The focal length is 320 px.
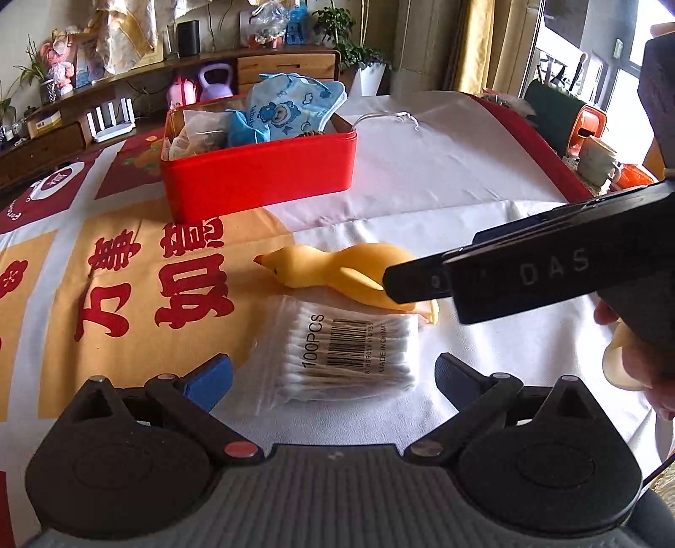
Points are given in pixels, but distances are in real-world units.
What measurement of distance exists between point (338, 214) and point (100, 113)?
1.72 meters

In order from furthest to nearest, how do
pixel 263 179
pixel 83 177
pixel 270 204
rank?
pixel 83 177
pixel 270 204
pixel 263 179

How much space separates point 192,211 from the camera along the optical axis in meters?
0.25

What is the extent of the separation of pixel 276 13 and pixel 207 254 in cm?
160.2

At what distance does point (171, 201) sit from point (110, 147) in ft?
0.99

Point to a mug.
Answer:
(596,160)

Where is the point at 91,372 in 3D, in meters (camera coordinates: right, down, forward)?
(-0.155, 0.059, 0.152)

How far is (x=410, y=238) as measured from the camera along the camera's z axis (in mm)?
256

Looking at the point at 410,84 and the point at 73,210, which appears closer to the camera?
the point at 73,210

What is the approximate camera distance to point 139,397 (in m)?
0.08

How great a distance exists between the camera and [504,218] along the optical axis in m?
0.29

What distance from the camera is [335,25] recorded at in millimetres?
1278

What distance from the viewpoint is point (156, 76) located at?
128.1 centimetres

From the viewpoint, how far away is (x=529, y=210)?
1.023ft

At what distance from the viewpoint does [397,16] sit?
1315mm

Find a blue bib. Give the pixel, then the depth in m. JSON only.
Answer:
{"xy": [291, 110], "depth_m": 0.278}

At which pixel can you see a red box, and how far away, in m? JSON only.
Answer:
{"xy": [257, 173], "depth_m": 0.253}

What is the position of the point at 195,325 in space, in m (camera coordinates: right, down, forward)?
(-0.089, 0.029, 0.189)

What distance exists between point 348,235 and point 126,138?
5.291 ft

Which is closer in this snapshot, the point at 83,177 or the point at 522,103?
the point at 83,177
